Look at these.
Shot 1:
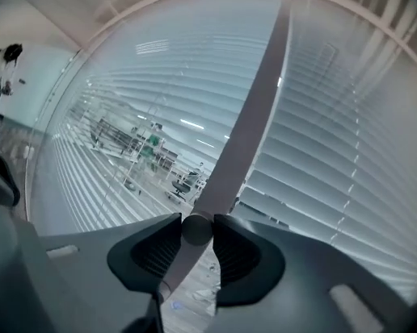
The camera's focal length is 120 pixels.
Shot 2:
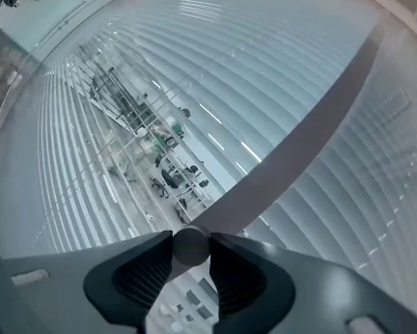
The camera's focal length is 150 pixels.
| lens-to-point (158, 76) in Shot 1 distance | 22.4 centimetres. |
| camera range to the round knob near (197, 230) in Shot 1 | 10.6 centimetres. |
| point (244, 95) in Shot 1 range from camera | 16.7 centimetres. |
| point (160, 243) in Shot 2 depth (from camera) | 8.5 centimetres. |
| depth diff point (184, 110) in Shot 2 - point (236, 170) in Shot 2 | 3.1 centimetres. |
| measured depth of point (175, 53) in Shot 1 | 23.0 centimetres. |
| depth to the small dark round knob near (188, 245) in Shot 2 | 10.5 centimetres. |
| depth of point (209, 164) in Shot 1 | 16.7 centimetres. |
